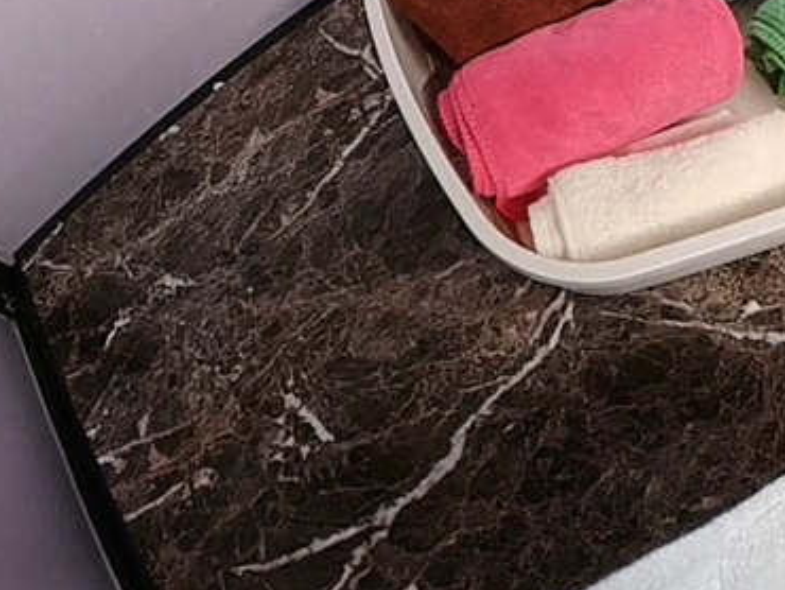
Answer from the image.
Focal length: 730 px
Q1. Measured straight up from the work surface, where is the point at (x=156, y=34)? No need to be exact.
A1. 0.05 m.

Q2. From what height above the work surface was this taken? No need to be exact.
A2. 0.35 m.

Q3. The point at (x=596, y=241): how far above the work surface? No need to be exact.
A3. 0.06 m.

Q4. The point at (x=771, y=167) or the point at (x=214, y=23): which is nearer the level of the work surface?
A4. The point at (x=214, y=23).

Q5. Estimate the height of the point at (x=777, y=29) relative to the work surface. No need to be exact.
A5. 0.06 m.

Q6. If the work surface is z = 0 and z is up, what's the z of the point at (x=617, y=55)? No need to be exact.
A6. 0.07 m.

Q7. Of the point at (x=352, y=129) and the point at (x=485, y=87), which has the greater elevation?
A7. The point at (x=485, y=87).

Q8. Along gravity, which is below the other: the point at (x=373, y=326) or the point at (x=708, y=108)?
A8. The point at (x=373, y=326).

